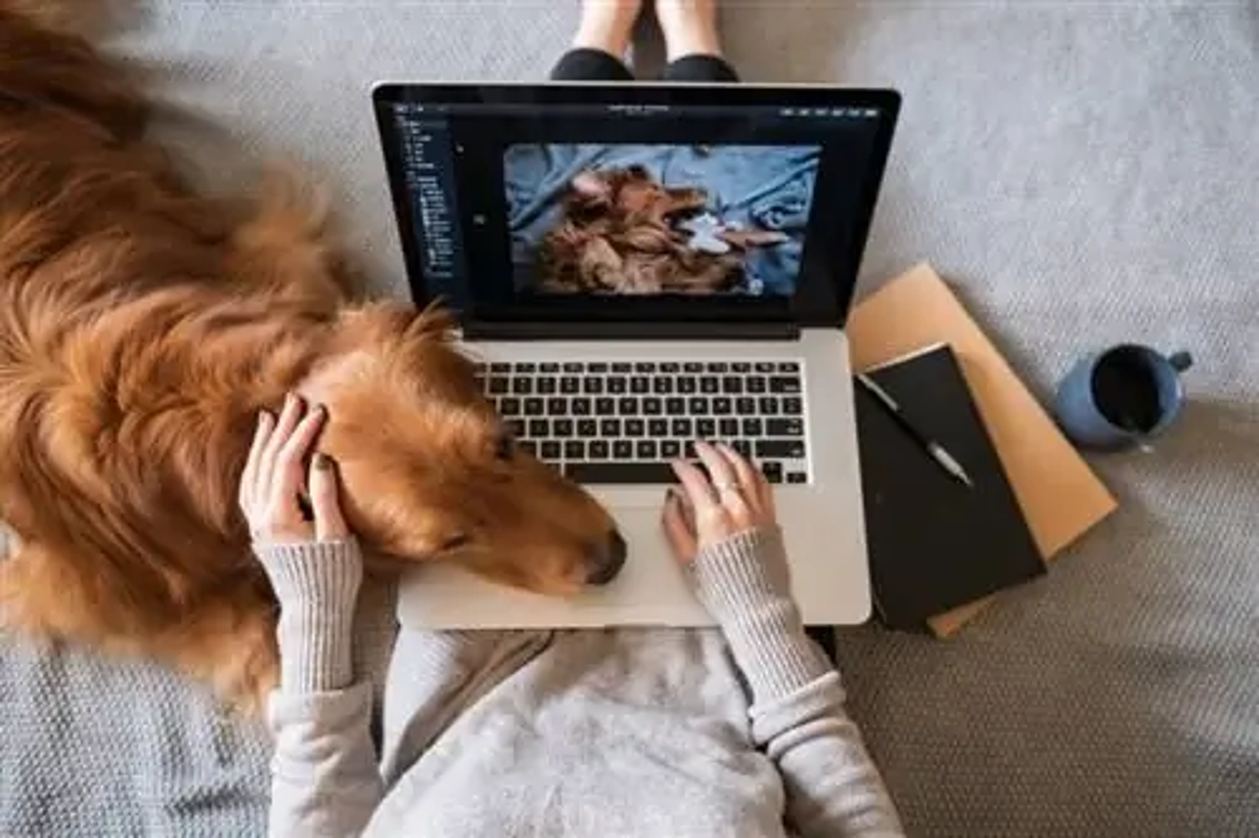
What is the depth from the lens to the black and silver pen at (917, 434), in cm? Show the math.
Opposite edges: (856, 373), (972, 486)
Actual size across the line of sight ≈ 17.6 cm
Apparent size = √((972 − 856)² + (486 − 373)²) = 162 px
Focal length ≈ 1290 px
Depth = focal length × actual size / apparent size = 1290 × 17.6 / 162 = 140.1 cm
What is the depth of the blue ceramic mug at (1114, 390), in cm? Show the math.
Opposite edges: (1054, 397), (1182, 397)
Actual size across the line of sight ≈ 13.9 cm
Apparent size = 1182 − 1054 = 128 px
Depth = focal length × actual size / apparent size = 1290 × 13.9 / 128 = 140.1 cm
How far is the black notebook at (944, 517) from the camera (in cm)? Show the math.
Opposite edges: (871, 371), (971, 603)
Actual size across the line of sight ≈ 27.1 cm
Apparent size = √((971 − 871)² + (603 − 371)²) = 253 px
Depth = focal length × actual size / apparent size = 1290 × 27.1 / 253 = 138.2 cm
